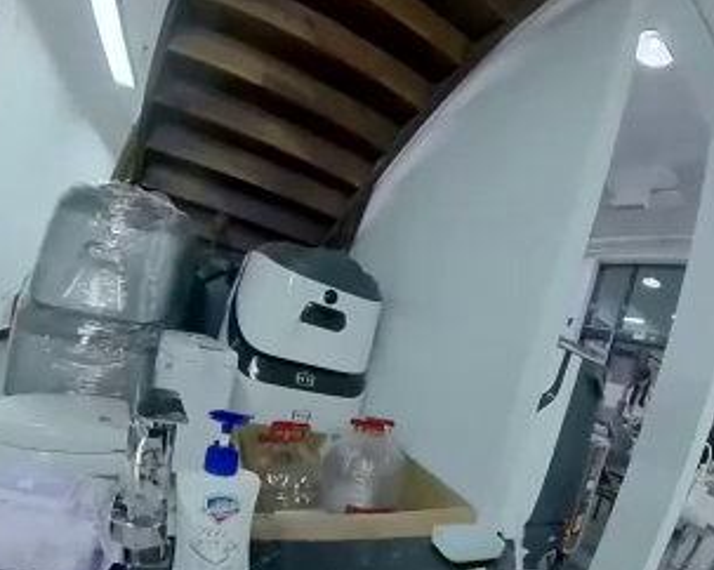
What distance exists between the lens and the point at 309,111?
1887 mm

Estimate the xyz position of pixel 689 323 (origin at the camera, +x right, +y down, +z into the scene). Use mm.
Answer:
(1345, 63, 1066)

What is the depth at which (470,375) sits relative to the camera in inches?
39.12

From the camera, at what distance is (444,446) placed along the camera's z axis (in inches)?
38.64

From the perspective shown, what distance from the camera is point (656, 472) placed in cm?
92.5

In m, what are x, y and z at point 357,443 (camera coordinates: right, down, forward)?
(-0.023, 0.483, 1.067)

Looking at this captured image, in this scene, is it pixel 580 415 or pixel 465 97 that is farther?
pixel 465 97

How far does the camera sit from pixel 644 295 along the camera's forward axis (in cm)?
391.1

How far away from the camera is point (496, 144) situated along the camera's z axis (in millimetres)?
1395

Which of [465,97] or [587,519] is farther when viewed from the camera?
[465,97]

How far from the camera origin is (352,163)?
2147 millimetres

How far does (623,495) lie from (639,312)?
3982 millimetres

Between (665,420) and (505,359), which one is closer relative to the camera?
(505,359)

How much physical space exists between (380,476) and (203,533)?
33.63 inches

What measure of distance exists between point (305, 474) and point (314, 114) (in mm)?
1658

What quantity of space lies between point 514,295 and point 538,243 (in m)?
0.17

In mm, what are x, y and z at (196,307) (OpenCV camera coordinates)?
(-860, 86, 2039)

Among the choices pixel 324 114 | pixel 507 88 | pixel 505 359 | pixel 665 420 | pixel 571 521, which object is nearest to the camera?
pixel 505 359

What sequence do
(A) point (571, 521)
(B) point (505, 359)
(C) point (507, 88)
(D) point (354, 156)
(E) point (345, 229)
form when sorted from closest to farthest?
1. (B) point (505, 359)
2. (A) point (571, 521)
3. (C) point (507, 88)
4. (D) point (354, 156)
5. (E) point (345, 229)

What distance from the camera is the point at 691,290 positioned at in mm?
1112

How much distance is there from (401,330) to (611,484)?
1.42 meters

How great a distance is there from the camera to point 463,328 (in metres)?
1.11

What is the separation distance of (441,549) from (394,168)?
2.35 meters
